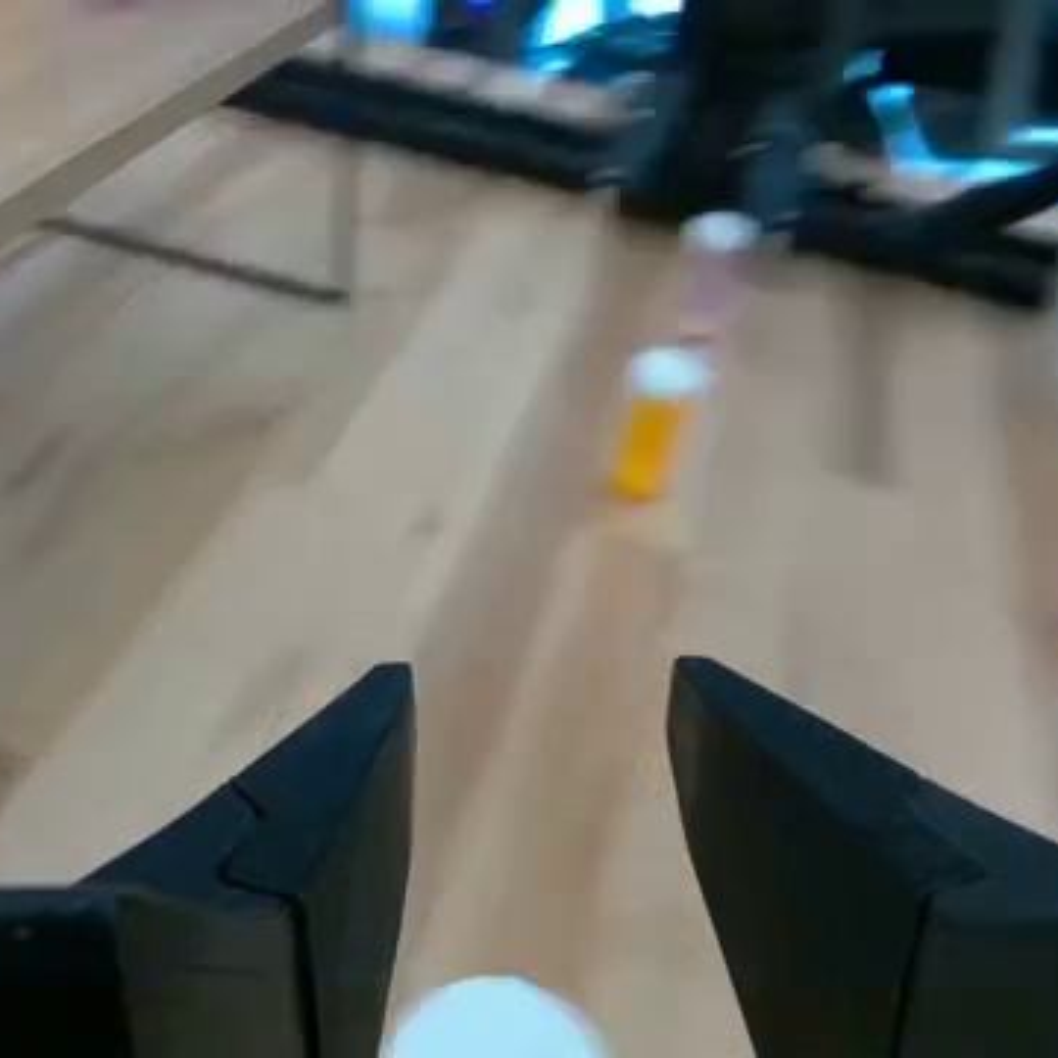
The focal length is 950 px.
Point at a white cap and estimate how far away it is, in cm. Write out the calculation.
Location: (486, 1015)
Edge pixels: (407, 1016), (586, 1016)
Apparent size = 586 − 407 = 179 px
Actual size ≈ 3.7 cm
Depth = focal length × actual size ÷ apparent size = 950 × 3.7 ÷ 179 = 19.6 cm
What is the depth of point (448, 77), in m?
0.70
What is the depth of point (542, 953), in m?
0.27
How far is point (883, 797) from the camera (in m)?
0.07
